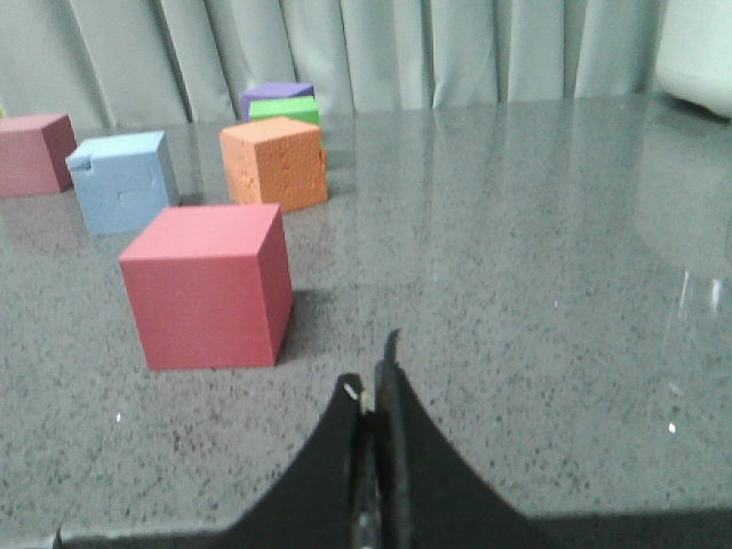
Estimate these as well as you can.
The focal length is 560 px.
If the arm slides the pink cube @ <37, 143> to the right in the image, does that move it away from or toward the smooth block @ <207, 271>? Toward
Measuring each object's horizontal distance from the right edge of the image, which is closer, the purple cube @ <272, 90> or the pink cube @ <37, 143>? The purple cube
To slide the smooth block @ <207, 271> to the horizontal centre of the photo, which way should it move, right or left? Right
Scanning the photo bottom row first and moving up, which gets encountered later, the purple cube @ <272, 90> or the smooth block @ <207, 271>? The purple cube
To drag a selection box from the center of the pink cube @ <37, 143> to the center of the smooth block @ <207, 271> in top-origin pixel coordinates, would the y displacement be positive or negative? Positive
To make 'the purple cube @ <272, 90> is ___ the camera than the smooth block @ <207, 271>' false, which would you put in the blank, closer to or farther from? Closer to
